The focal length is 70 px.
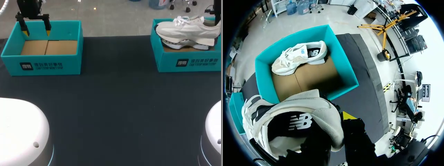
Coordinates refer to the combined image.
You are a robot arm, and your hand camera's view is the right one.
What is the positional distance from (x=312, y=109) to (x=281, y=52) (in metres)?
0.351

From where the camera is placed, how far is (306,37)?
254 millimetres

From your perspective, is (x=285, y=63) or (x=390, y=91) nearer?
(x=285, y=63)

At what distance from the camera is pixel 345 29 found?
4.168 feet

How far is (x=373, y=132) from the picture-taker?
46.3 centimetres

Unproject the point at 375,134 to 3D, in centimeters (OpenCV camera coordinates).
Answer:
(32.5, 44.0, 46.9)

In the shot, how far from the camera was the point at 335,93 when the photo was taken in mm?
274

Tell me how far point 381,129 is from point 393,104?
5.795 feet

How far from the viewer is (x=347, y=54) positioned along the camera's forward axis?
407 millimetres

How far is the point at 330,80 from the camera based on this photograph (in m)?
0.368

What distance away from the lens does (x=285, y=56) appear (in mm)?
219

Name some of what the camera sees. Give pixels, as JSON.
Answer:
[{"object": "heel collar", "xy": [323, 109]}]

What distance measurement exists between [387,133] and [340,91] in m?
2.814

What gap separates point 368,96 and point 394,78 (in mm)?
2008

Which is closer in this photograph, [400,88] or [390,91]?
[390,91]

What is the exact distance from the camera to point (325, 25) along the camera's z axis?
231 mm

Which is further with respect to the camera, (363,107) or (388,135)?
(388,135)

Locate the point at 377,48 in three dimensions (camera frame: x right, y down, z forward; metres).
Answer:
(1.027, -0.967, 1.522)
